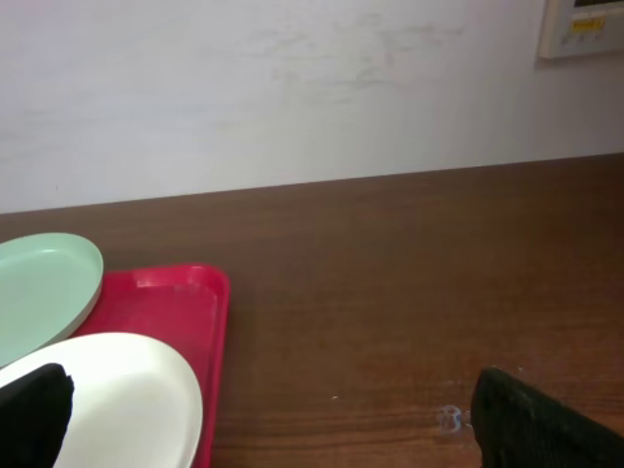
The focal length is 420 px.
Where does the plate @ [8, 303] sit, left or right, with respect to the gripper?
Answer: left
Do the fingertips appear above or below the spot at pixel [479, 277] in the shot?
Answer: below
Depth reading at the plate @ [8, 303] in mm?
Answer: 417
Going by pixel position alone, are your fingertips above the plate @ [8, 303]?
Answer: no
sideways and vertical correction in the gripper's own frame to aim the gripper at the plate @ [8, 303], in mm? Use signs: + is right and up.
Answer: [-262, -167]
